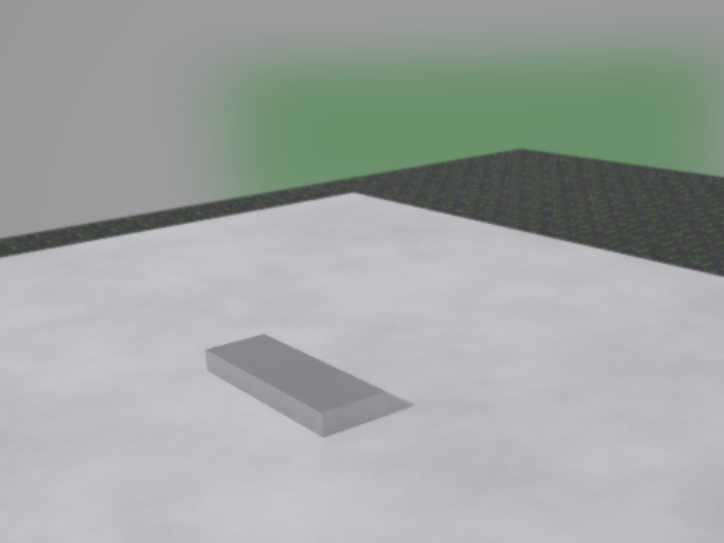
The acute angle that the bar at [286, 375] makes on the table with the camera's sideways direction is 55 degrees.
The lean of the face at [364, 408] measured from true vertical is 1 degree.
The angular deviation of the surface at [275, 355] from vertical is 90 degrees.
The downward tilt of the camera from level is 16 degrees.
